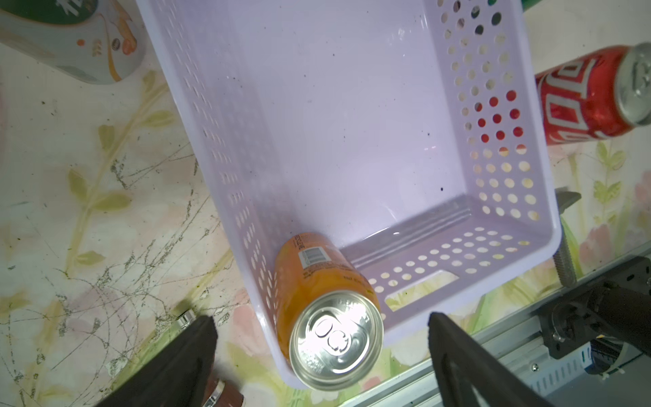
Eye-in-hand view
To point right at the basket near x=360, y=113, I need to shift 0.04 m right and 0.05 m up.
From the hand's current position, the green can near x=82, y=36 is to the left.
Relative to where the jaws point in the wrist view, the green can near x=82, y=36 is 0.11 m up.
